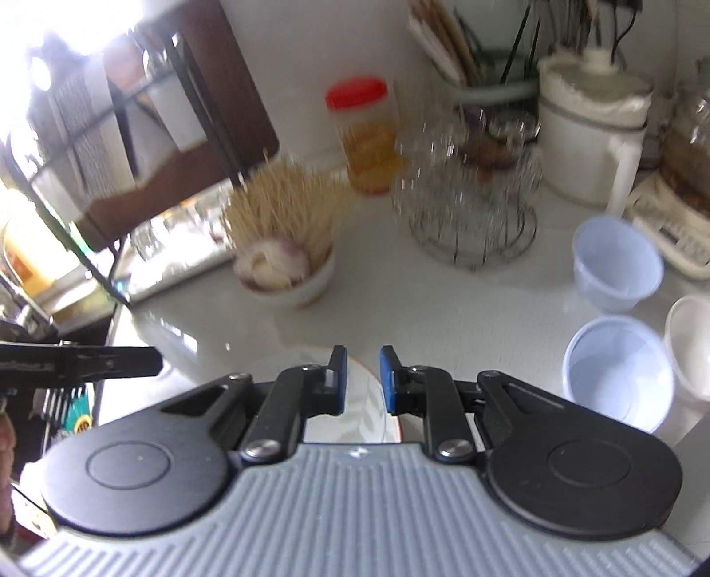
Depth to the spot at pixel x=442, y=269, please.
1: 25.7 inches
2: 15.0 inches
2

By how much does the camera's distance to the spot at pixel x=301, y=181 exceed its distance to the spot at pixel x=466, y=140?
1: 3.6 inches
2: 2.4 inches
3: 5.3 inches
2

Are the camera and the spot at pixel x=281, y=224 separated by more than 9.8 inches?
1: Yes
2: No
1

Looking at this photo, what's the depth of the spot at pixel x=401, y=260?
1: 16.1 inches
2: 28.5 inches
1

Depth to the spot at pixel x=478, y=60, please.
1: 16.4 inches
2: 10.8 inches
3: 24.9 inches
1

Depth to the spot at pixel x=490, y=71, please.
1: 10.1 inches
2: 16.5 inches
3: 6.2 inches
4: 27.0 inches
2

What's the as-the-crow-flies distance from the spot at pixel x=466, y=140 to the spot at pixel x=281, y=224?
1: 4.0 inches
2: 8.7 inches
2

